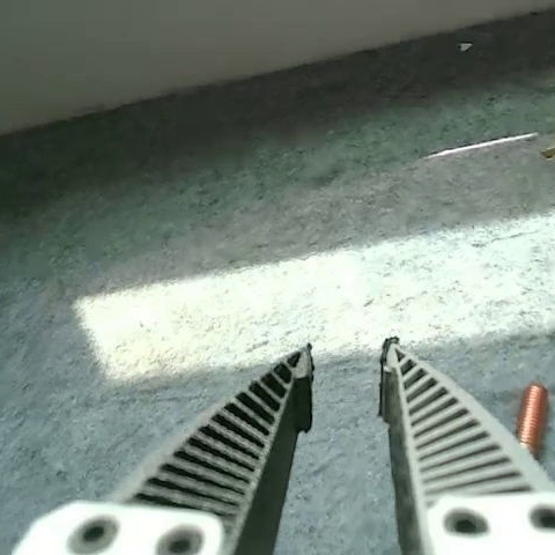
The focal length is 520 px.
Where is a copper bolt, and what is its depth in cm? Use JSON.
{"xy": [533, 409], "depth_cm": 21.1}
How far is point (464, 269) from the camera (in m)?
0.272
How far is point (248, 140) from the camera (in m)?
0.398
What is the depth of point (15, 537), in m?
0.240
